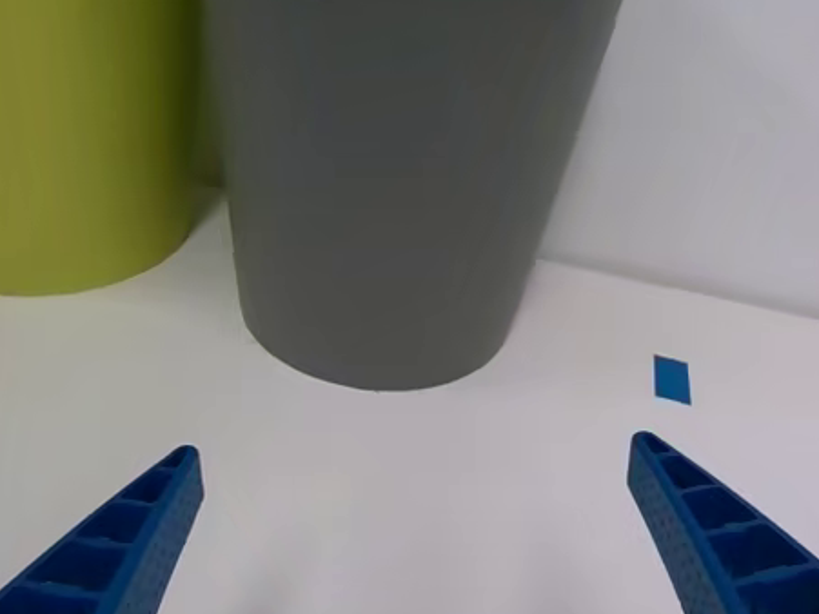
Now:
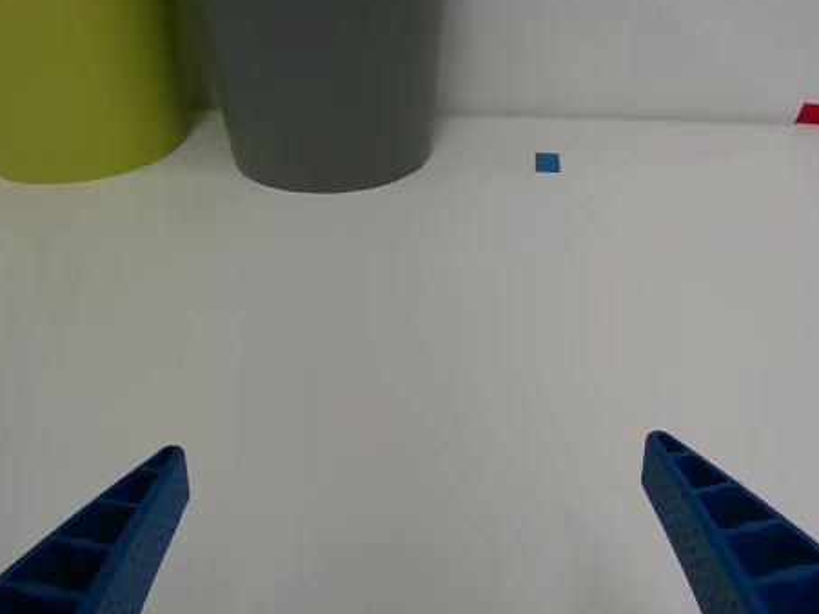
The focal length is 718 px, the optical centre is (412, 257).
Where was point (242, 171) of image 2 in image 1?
[249, 327]
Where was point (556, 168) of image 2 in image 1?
[684, 392]
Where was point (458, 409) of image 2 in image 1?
out of view
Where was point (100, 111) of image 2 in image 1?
[61, 215]
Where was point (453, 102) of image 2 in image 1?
[546, 251]
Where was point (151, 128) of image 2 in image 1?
[135, 236]
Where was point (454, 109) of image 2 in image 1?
[547, 254]
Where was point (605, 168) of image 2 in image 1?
[756, 405]
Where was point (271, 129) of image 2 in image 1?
[288, 293]
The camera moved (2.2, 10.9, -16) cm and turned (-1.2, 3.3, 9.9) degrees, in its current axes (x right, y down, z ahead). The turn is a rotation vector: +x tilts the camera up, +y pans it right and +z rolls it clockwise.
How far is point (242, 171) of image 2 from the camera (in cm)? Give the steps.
In image 1: (249, 327)
Lens distortion: small
With the camera's turn undone = (249, 327) rotated by (1.2, -3.3, -9.9) degrees = (219, 344)
Disparity in y = 344 − 171 = 173 px
Pixels from centre = 344 − 257 = 87 px
Depth = (focal length × move down − pixels from centre × move ahead) ÷ disparity = (718 × 10.9 − 87 × (-16)) ÷ 173 = (7826.2 − (-1392)) ÷ 173 = 9218.2 ÷ 173 = 53.3 cm
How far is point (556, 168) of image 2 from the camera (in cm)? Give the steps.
In image 1: (684, 392)
Lens distortion: small
With the camera's turn undone = (684, 392) rotated by (1.2, -3.3, -9.9) degrees = (654, 330)
Disparity in y = 330 − 168 = 162 px
Pixels from centre = 330 − 257 = 73 px
Depth = (focal length × move down − pixels from centre × move ahead) ÷ disparity = (718 × 10.9 − 73 × (-16)) ÷ 162 = (7826.2 − (-1168)) ÷ 162 = 8994.2 ÷ 162 = 55.5 cm
